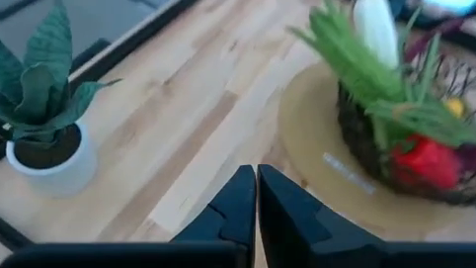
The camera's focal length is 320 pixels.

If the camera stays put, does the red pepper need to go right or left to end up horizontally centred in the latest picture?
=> Left
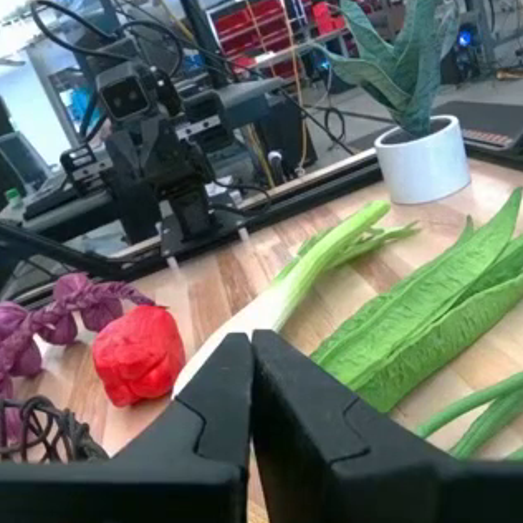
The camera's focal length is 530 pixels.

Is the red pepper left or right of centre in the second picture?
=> Left
